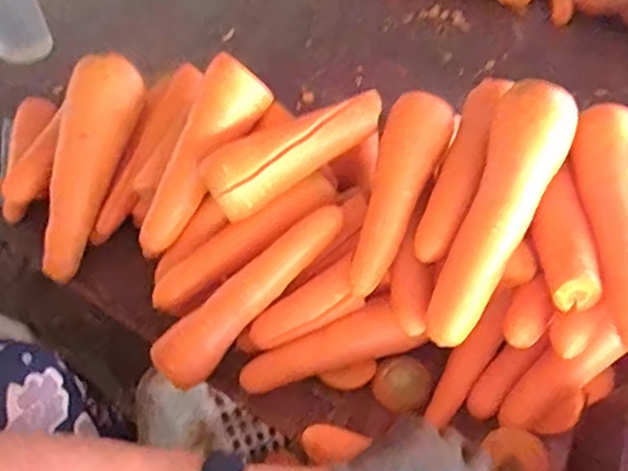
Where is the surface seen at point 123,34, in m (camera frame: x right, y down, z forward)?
(-0.327, -0.347, 1.050)

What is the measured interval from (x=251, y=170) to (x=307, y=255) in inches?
3.54

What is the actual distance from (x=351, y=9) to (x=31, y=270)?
69.2cm

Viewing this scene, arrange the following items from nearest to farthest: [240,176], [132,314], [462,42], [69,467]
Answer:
[69,467] < [240,176] < [132,314] < [462,42]

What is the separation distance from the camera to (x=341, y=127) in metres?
0.535

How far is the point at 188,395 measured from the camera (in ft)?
2.265

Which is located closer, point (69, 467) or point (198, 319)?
point (69, 467)

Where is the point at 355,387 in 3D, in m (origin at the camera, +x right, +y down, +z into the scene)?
(0.037, 0.136, 0.528)

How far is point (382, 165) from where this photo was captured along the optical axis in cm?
52.0

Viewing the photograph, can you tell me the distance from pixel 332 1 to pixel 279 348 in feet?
2.382

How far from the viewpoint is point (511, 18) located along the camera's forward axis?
98.7 centimetres

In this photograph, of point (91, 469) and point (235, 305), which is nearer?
point (91, 469)

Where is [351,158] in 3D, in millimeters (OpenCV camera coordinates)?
(44, -89, 688)

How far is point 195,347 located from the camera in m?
0.522

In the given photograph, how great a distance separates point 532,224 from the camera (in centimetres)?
47.0

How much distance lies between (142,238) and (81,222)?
9.1 centimetres

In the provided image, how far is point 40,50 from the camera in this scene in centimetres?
95.0

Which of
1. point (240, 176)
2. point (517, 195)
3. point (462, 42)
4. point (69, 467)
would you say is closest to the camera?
point (69, 467)

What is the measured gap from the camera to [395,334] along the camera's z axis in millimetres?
530

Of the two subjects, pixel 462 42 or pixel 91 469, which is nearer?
pixel 91 469

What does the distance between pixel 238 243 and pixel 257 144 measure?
9.4 centimetres

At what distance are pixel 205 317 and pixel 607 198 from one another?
34.9 centimetres

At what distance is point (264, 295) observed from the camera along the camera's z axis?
20.91 inches
